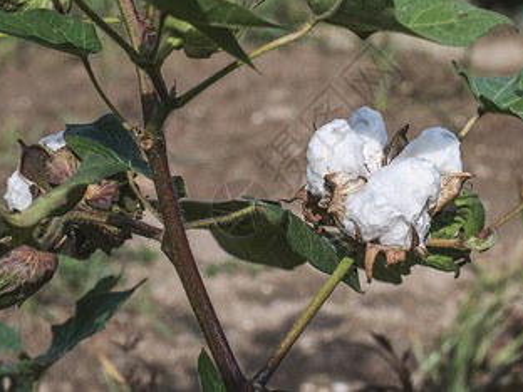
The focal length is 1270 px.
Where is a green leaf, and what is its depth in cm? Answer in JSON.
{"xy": [379, 4], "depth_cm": 44.7}
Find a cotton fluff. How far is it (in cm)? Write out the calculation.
Location: (394, 203)
Opposite edges: (356, 237), (434, 170)
Apparent size = sqrt((434 - 356)^2 + (237 - 170)^2) = 103 px
True size ≈ 4.0 cm
Depth = focal length * true size / apparent size = 1270 * 4.0 / 103 = 49.3 cm
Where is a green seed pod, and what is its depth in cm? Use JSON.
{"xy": [5, 280], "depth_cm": 51.7}
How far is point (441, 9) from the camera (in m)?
0.476
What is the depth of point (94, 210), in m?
0.520
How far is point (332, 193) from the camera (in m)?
0.508
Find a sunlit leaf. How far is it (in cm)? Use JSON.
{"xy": [196, 9], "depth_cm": 42.5}
